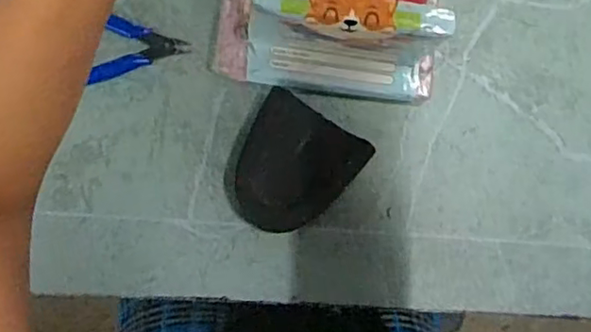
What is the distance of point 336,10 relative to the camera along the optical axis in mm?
425

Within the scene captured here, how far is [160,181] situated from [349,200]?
166 millimetres

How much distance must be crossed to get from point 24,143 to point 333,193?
282 mm

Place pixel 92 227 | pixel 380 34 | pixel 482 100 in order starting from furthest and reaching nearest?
pixel 482 100 → pixel 92 227 → pixel 380 34

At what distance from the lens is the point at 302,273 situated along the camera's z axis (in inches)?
20.59

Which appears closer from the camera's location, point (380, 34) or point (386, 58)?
point (380, 34)

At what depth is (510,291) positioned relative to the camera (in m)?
0.548

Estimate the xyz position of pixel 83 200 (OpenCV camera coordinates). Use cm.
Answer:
(-18.0, 2.9, 51.0)

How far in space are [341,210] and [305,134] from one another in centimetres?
7.5

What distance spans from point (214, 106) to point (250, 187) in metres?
0.078

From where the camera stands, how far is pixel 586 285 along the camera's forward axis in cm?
55.6

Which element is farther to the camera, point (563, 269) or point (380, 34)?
point (563, 269)

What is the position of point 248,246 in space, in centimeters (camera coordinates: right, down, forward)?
(-4.1, 7.0, 52.2)

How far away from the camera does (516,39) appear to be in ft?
1.852

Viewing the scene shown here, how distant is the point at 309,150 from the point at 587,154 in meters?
0.267

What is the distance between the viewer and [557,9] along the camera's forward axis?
566 mm

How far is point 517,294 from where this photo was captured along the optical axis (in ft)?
1.800

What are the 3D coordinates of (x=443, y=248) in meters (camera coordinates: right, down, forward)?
(0.133, 0.074, 0.541)

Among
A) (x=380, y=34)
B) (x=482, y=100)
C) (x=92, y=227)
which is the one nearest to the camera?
(x=380, y=34)

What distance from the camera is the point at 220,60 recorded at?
0.515 metres

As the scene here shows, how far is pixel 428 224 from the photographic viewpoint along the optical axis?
540 mm

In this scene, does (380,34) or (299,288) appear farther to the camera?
(299,288)

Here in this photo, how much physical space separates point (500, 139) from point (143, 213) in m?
0.330
